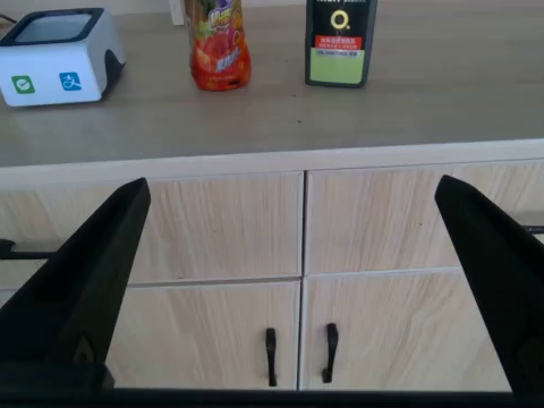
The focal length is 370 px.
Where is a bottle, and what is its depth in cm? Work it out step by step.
Location: (220, 62)
Endpoints: (192, 46), (245, 42)
Size in the image = sqrt((245 - 192)^2 + (46 - 42)^2) = 53 px
Real size: about 4.8 cm
Depth = focal length * real size / size in the image = 370 * 4.8 / 53 = 33.5 cm
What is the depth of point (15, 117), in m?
0.311
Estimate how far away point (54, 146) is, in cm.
27.0
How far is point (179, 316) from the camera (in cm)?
38.0
